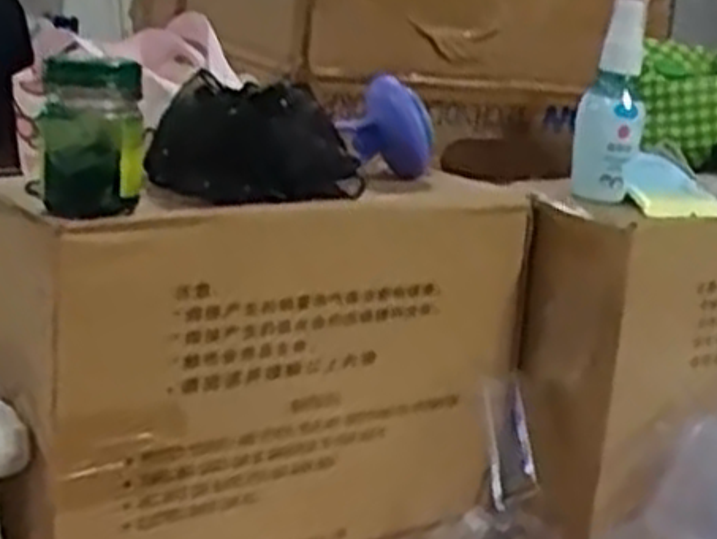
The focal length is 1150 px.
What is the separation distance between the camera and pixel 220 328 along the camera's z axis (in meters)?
0.555

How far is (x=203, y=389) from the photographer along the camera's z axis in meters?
0.558

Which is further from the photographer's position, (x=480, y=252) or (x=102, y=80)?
(x=480, y=252)

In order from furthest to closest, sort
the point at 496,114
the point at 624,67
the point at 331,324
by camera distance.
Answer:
the point at 496,114 > the point at 624,67 > the point at 331,324

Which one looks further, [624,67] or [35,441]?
[624,67]

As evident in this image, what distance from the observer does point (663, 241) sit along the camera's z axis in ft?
2.075

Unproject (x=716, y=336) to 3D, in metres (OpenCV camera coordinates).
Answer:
(0.218, 0.041, 0.686)

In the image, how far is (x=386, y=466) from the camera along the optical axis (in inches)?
25.12

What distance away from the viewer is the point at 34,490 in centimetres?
53.4

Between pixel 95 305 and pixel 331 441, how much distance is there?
16.3 centimetres

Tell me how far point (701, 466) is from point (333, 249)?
245mm

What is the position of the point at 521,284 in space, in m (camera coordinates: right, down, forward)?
(0.096, 0.009, 0.670)

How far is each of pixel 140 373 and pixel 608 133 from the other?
0.985ft

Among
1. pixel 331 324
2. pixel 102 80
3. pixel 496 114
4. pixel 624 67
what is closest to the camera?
pixel 102 80

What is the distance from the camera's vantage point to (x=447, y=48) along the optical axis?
861 millimetres

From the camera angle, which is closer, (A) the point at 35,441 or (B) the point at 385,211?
(A) the point at 35,441

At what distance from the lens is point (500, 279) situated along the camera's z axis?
0.655 meters

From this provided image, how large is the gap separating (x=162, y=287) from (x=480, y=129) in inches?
16.04

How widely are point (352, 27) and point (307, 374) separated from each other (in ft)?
1.014

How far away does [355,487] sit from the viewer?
0.630m

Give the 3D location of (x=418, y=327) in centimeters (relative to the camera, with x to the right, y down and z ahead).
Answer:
(3.3, 3.2, 63.4)

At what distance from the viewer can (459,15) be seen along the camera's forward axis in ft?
2.801

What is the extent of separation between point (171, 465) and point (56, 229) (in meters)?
0.128
